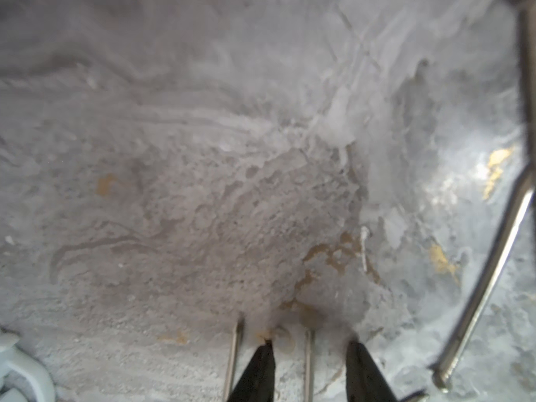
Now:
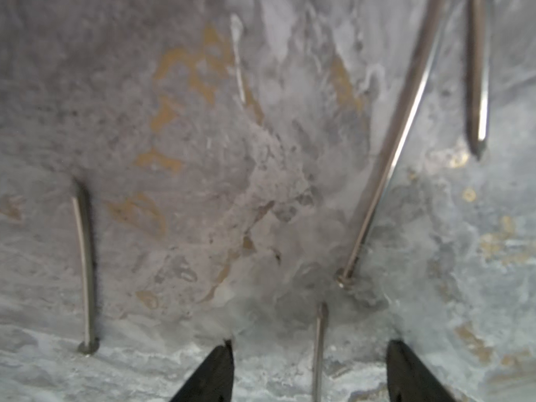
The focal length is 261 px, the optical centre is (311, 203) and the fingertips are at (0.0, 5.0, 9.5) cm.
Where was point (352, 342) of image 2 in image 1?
out of view
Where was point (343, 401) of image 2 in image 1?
out of view
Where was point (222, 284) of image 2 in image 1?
[334, 382]
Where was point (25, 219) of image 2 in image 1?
[189, 342]
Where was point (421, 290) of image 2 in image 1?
[506, 384]
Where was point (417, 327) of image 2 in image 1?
out of view
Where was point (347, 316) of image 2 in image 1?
out of view
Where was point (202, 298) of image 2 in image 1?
[316, 392]
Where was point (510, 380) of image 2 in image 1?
out of view
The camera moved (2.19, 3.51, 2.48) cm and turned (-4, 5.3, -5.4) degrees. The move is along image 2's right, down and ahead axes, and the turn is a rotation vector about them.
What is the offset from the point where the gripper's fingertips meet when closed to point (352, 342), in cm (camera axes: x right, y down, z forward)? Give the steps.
In image 1: out of view, so can't triangulate
Depth by eye ≈ 9.1 cm
Right of the camera ≈ 1.4 cm
Down from the camera ≈ 4.6 cm
Offset = (right, down, depth) − fingertips = (1.4, 4.6, 9.1) − (0.0, 5.0, 9.5) = (1.4, -0.4, -0.4) cm
Between the fingers? yes
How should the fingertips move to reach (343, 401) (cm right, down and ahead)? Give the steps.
In image 1: out of view, so can't triangulate
Depth by eye ≈ 11.1 cm
Right of the camera ≈ 1.4 cm
Down from the camera ≈ 7.9 cm
Offset = (right, down, depth) − fingertips = (1.4, 7.9, 11.1) − (0.0, 5.0, 9.5) = (1.4, 2.9, 1.6) cm
Between the fingers? no
